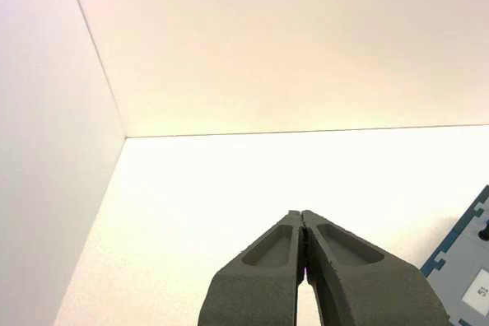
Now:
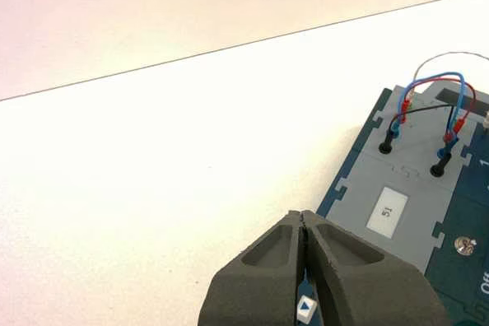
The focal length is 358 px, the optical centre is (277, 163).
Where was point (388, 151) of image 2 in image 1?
[488, 238]
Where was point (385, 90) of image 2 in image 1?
[487, 187]
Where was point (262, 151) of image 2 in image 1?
[361, 219]
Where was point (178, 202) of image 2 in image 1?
hidden
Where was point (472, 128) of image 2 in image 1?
out of view
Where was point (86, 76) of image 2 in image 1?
[224, 130]
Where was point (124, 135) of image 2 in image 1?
[246, 182]
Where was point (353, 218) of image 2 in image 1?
[449, 289]
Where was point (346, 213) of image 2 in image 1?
[442, 282]
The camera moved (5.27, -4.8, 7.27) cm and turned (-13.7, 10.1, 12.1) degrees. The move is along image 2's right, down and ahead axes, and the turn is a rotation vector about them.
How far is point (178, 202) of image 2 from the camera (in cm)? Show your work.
Match in image 1: hidden, so can't triangulate
Estimated depth ≈ 44.3 cm
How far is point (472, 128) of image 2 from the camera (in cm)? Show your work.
Match in image 1: out of view, so can't triangulate
Estimated depth ≈ 39.2 cm
